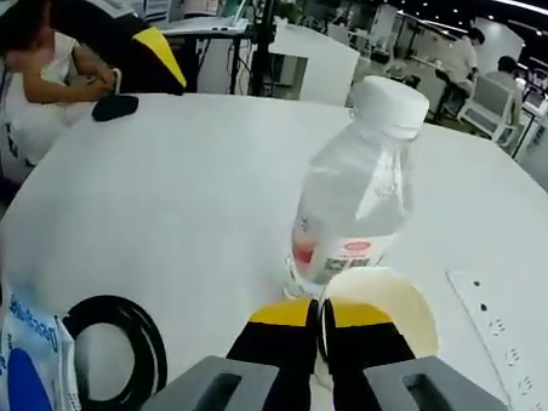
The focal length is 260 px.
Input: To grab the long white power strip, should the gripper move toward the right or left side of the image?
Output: right
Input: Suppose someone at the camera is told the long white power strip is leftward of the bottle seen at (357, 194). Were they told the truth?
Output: no
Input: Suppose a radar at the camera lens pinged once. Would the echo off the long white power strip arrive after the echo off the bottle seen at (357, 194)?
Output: yes
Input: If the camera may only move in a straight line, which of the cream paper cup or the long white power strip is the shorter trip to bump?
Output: the cream paper cup
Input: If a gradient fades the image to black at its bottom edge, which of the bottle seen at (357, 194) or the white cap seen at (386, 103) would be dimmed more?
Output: the bottle
